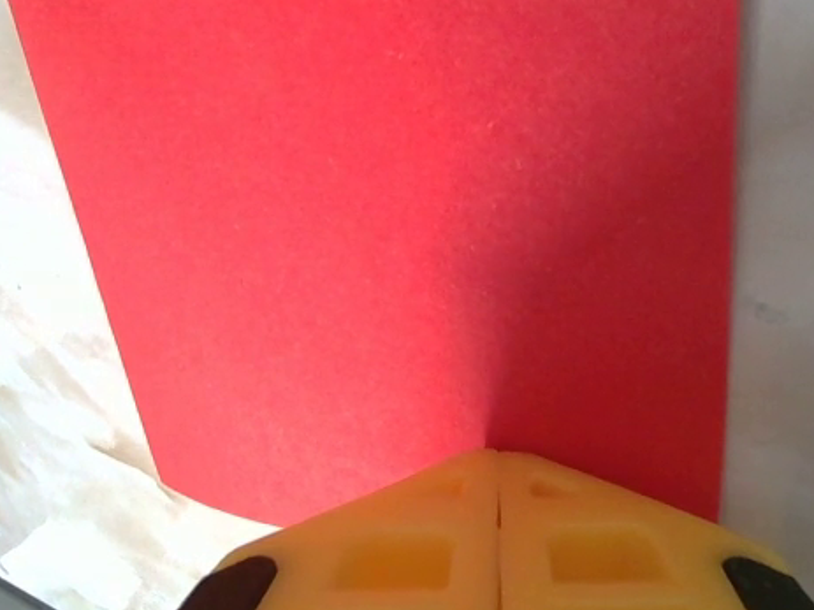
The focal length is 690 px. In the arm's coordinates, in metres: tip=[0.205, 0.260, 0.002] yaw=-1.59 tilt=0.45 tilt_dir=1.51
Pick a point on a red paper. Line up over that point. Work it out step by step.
Red paper: at (382, 60)
Where the gripper would land: (506, 483)
Offset right in the image ≈ -0.012 m
Offset up in the image ≈ 0.056 m
Image right, in the arm's axes = (cos(yaw), sin(yaw)) = (cos(-1.59), sin(-1.59)) = (-0.019, -1.000)
Image up, in the arm's axes = (-sin(yaw), cos(yaw)) = (1.000, -0.019)
Move = offset right * image right + offset up * image up = -0.012 * (-0.019, -1.000) + 0.056 * (1.000, -0.019) = (0.056, 0.011) m
Goal = tip + move = (0.205, 0.260) + (0.056, 0.011) = (0.261, 0.271) m
Distance to move = sqrt(0.056^2 + 0.011^2) = 0.057 m
Already lined up (within 0.02 m)? 0.057 >= 0.02, so no
